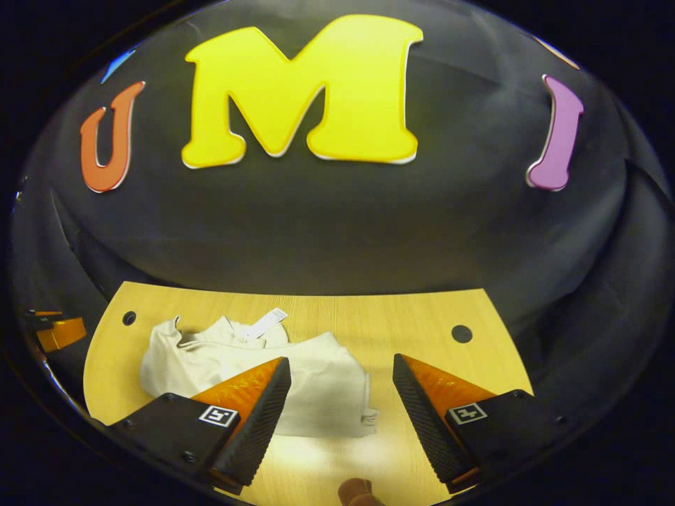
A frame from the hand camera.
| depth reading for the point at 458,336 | 43.6 cm |
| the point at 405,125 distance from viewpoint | 26.7 cm |
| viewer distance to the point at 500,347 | 39.1 cm |
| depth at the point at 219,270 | 48.8 cm |
